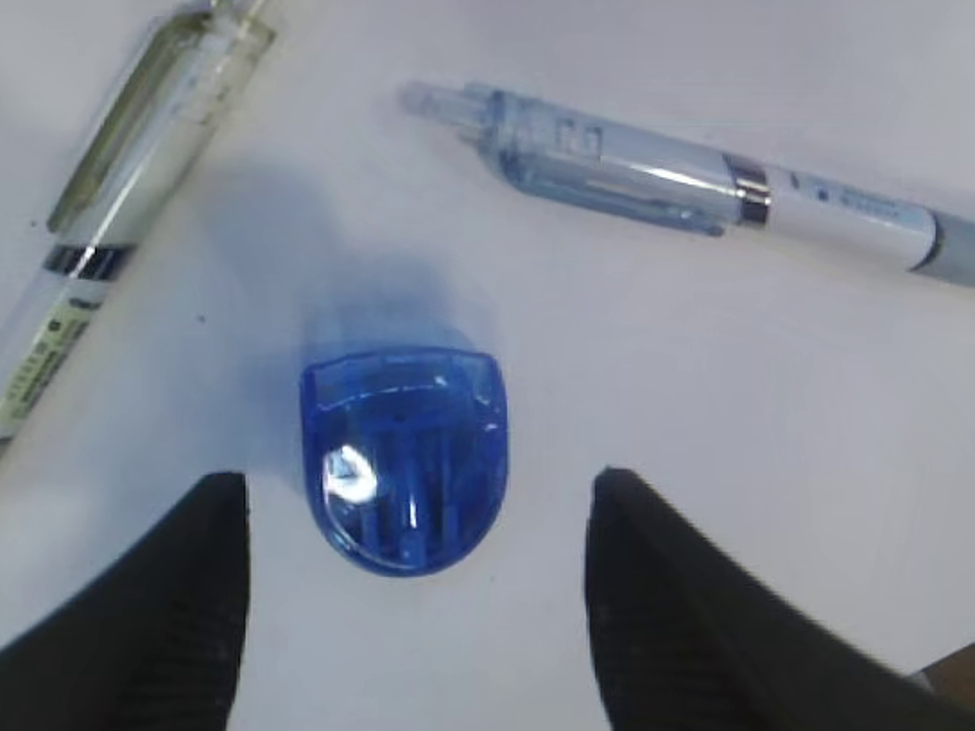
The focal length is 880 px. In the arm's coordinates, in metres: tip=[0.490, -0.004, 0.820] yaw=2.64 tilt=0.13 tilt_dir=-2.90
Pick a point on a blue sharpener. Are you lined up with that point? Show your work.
Blue sharpener: pixel (402, 459)
Where the gripper would land: (398, 434)
Gap right in the image ≈ 0.001 m
Gap up in the image ≈ -0.005 m
Image right, in the arm's axes = (cos(yaw), sin(yaw)) = (cos(2.64), sin(2.64)) = (-0.877, 0.481)
Image up, in the arm's axes = (-sin(yaw), cos(yaw)) = (-0.481, -0.877)
Move = gap right * image right + gap up * image up = 0.001 * (-0.877, 0.481) + (-0.005) * (-0.481, -0.877) = (0.002, 0.005) m
Goal = tip + move = (0.490, -0.004) + (0.002, 0.005) = (0.492, 0.001) m
Distance to move = sqrt(0.002^2 + 0.005^2) = 0.005 m
Lined up (within 0.02 m)? 0.005 < 0.02, so yes
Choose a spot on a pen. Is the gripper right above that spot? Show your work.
Pen: pixel (63, 300)
Where the gripper would land: (398, 434)
Gap right in the image ≈ -0.055 m
Gap up in the image ≈ 0.023 m
Image right, in the arm's axes = (cos(yaw), sin(yaw)) = (cos(2.64), sin(2.64)) = (-0.877, 0.481)
Image up, in the arm's axes = (-sin(yaw), cos(yaw)) = (-0.481, -0.877)
Move = gap right * image right + gap up * image up = -0.055 * (-0.877, 0.481) + 0.023 * (-0.481, -0.877) = (0.037, -0.047) m
Goal = tip + move = (0.490, -0.004) + (0.037, -0.047) = (0.527, -0.051) m
Distance to move = sqrt(0.037^2 + (-0.047)^2) = 0.060 m
Lined up (within 0.02 m)? 0.060 >= 0.02, so no
